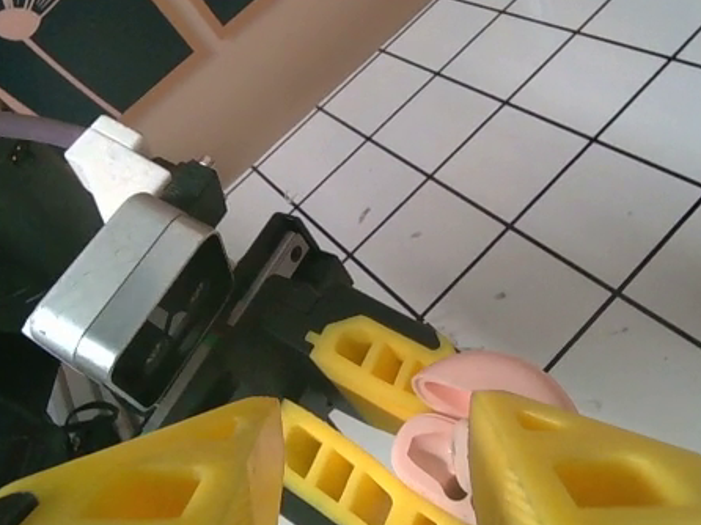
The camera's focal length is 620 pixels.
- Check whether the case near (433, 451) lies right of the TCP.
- yes
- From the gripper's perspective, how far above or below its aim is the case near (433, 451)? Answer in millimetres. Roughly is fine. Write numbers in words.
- down sixty-three millimetres
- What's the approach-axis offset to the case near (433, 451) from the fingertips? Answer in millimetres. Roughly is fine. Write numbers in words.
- fifty millimetres
